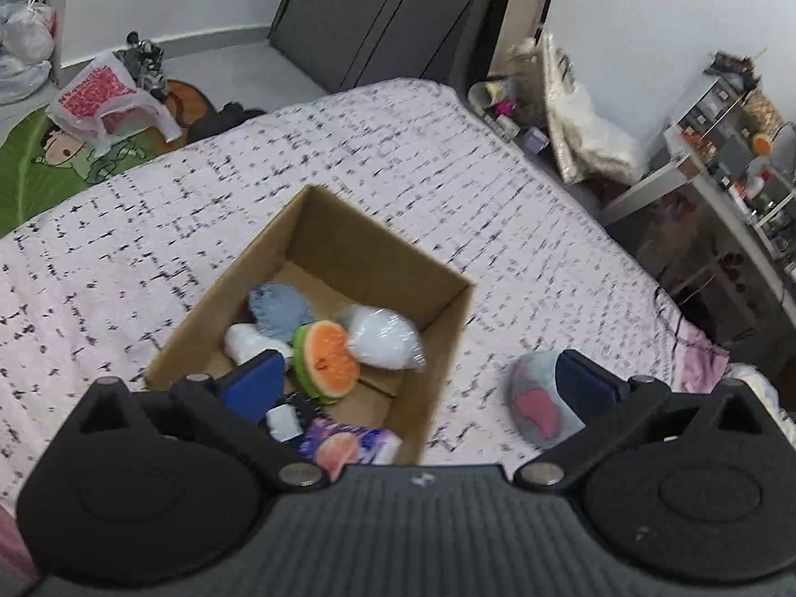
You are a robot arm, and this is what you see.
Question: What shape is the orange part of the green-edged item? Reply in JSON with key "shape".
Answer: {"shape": "round"}

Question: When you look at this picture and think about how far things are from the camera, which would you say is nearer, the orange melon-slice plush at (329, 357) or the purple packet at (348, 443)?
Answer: The purple packet.

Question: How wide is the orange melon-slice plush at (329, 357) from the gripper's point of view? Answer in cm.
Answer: Roughly 4.5 cm.

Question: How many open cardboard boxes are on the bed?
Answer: There is one open cardboard box on the bed.

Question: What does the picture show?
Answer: A black gripper hovers over a bed with a black-and-white patterned cover, where an open cardboard box holds assorted small items and a grey-blue and pink object lies beside it.

